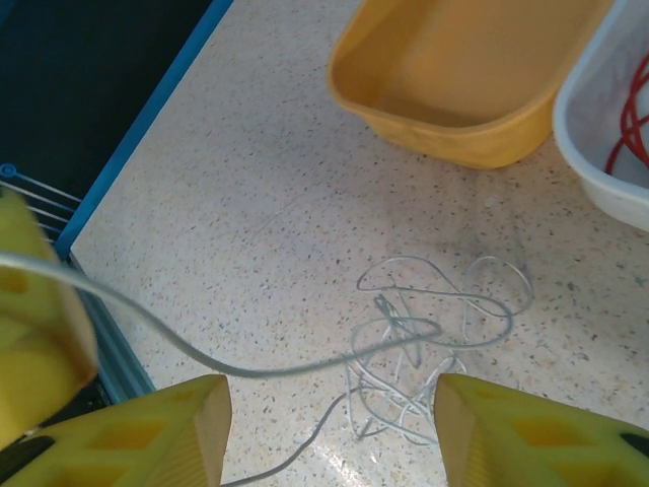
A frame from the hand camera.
- Judging from the image, how far is the surface at (426,23) from the surface at (58,149)? (in mm)
- approximately 498 mm
- Estimate the distance that separates the surface at (99,429) and the surface at (538,217). (in mm)
- approximately 250 mm
- am i right that the surface at (538,217) is further from camera than the surface at (588,62)
- yes
- In this picture, how far from the camera is the surface at (99,429)? (in mm)
- approximately 68 mm
- I need to know if the surface at (263,80) is closer than 210 mm to the camera.
- no
- Depth to the surface at (415,287), please. (in mm)
- approximately 269 mm
